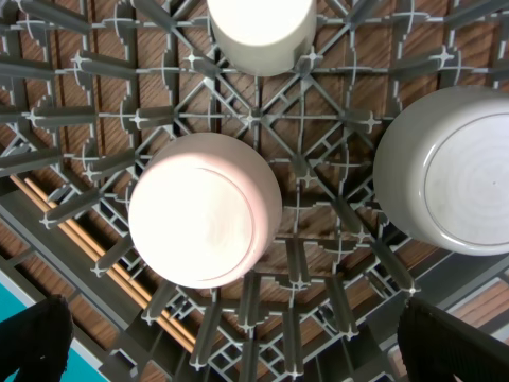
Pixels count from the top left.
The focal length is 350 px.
Question: In terms of the image's left and right, which way does the small white cup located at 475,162 go to reach the white bowl located at 205,212?
Answer: left

Question: Is the gripper's fingertip position past the small white cup after moving 300 millimeters forward?
Answer: yep

Question: Picture the gripper moving 200 millimeters forward the way it points: would its fingertips end up past the white bowl located at 205,212?
Answer: yep

